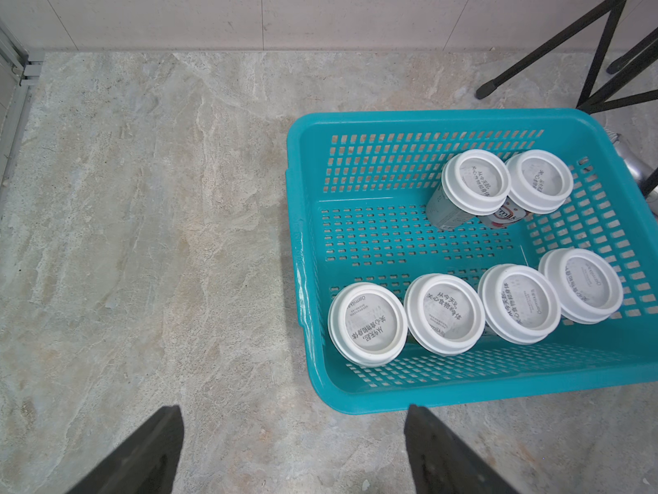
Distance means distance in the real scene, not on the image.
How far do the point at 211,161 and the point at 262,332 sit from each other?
0.23m

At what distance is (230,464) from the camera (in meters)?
0.25

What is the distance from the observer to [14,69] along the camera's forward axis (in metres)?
0.37

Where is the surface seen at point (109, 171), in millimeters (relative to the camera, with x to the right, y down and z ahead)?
(-289, -93, 332)

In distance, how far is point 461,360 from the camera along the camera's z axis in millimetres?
281

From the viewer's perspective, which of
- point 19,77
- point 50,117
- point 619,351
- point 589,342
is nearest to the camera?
point 619,351

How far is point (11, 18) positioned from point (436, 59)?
2.154 ft

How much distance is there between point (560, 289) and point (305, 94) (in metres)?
0.39

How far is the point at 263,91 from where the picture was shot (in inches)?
16.57

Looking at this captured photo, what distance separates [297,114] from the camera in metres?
0.42

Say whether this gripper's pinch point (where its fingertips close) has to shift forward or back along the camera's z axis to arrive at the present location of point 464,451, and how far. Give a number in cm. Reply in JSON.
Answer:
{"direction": "back", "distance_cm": 1.8}

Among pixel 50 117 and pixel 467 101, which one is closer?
pixel 50 117

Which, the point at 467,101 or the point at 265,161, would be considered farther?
the point at 467,101

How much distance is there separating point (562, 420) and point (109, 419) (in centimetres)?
47.6

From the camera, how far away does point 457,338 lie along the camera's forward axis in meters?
0.26

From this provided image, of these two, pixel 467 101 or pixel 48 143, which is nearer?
pixel 48 143

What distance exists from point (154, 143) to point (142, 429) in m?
0.39

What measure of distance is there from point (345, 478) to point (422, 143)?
33.6 centimetres

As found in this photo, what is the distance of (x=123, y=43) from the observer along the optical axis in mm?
418

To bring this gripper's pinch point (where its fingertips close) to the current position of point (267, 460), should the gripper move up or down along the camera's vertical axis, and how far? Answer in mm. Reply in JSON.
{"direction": "down", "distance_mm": 142}

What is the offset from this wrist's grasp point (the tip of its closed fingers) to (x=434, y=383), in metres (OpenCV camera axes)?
(0.091, 0.045, 0.129)

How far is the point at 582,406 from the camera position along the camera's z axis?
0.34 metres

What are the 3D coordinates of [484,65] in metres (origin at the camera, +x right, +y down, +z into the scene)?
(0.257, -0.286, 0.514)

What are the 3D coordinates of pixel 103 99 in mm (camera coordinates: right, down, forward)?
(-327, -200, 369)

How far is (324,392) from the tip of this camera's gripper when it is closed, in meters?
0.12

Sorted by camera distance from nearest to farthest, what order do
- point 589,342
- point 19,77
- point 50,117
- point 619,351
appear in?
point 619,351
point 589,342
point 50,117
point 19,77

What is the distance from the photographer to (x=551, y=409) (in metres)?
0.33
